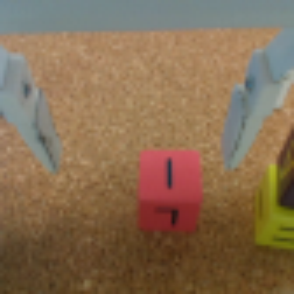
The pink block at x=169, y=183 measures 3.2 cm across.
